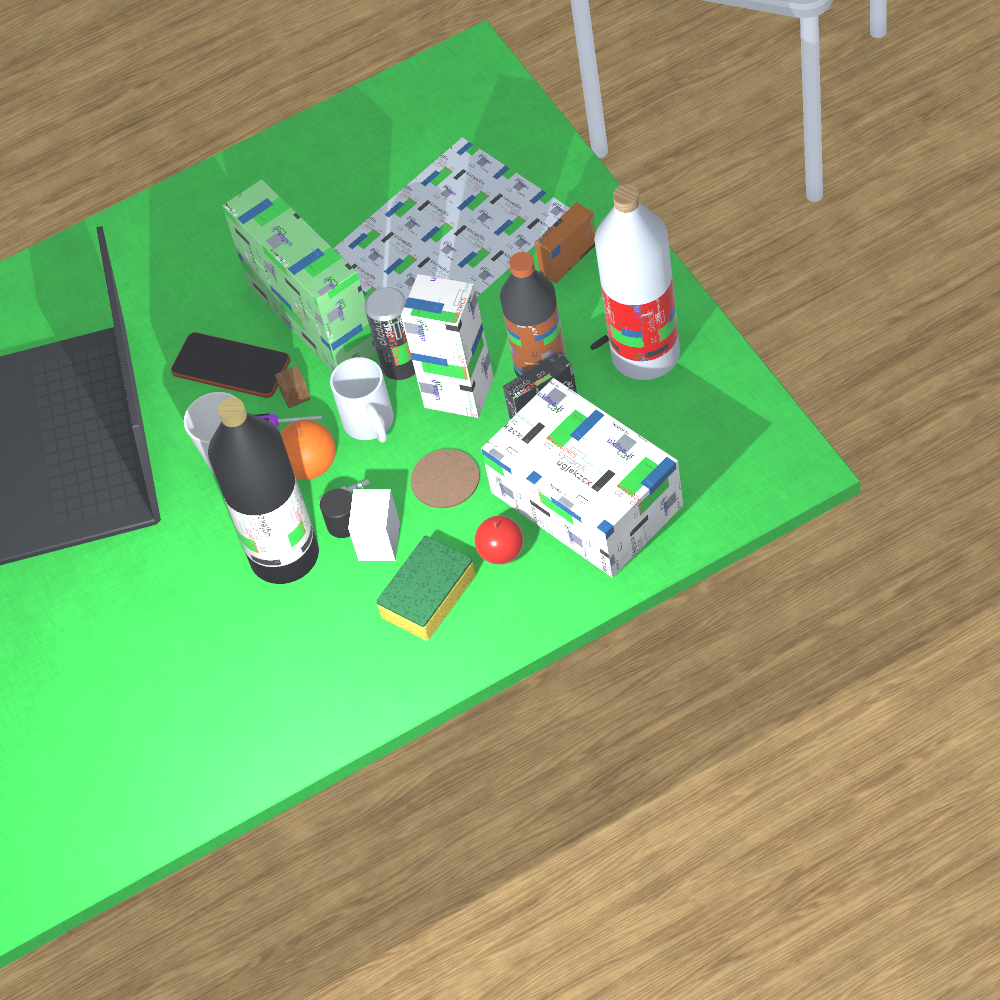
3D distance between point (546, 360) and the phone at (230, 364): 0.43 metres
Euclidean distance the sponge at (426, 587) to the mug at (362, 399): 0.27 metres
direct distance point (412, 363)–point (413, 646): 0.40 metres
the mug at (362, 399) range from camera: 3.13 metres
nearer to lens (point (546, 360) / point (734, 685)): point (546, 360)
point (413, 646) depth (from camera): 3.03 metres
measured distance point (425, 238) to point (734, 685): 0.84 metres
